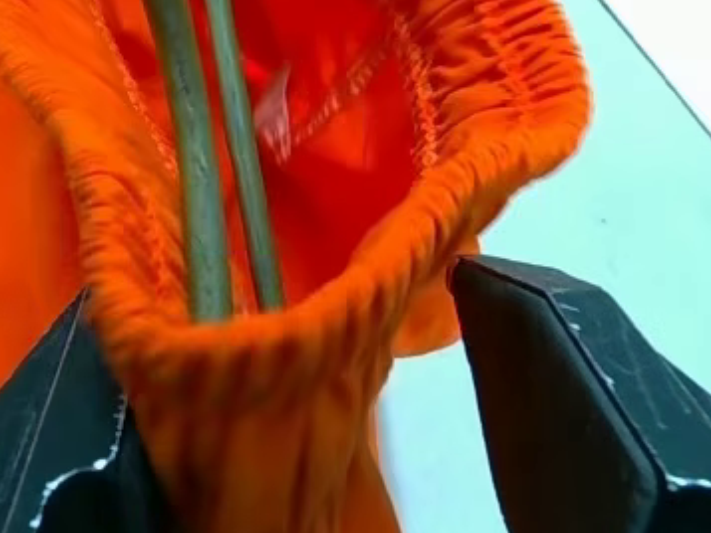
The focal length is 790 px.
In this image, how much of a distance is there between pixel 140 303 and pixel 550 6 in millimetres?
63

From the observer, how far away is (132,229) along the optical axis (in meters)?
0.067

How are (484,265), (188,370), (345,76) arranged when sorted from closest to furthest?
(188,370), (484,265), (345,76)

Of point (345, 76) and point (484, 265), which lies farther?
point (345, 76)

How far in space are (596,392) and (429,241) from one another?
0.019 meters

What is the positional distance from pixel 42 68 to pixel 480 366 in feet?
0.188

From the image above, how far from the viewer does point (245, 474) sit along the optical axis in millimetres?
66

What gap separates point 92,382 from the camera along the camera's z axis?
6.4cm

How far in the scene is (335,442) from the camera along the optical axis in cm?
7.2

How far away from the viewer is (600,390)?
70 millimetres

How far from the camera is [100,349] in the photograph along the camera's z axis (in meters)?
0.065

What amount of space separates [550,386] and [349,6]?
6.6cm

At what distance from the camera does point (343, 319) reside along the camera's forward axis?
6.2cm

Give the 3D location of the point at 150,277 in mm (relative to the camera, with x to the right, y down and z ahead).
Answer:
(-18, 1, 67)

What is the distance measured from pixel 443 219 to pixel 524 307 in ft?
0.041

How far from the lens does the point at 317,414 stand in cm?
6.6

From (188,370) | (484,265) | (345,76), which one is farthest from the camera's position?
(345,76)

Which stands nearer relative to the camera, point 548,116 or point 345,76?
point 548,116

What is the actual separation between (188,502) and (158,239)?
0.023 m

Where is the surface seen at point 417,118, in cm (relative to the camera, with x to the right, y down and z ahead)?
(0.7, -1.9, 9.8)

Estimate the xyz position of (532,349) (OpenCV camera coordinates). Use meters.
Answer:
(0.017, 0.008, 0.078)

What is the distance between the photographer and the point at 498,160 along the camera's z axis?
82 millimetres
